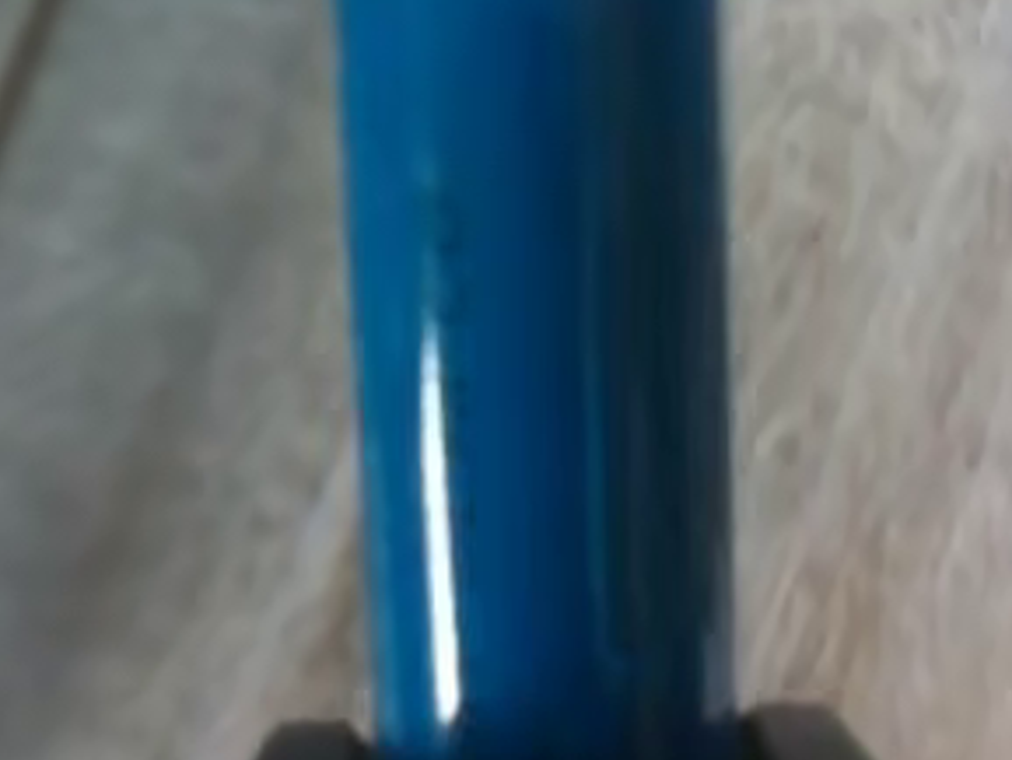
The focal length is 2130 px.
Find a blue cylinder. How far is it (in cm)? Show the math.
Pixel: (534, 106)
Endpoints: (365, 475), (726, 464)
Size in the image = sqrt((726 - 365)^2 + (475 - 464)^2) = 361 px
True size ≈ 1.4 cm
Depth = focal length * true size / size in the image = 2130 * 1.4 / 361 = 8.3 cm
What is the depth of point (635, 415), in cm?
8.2
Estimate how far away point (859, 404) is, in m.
0.271
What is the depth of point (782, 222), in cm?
27.3
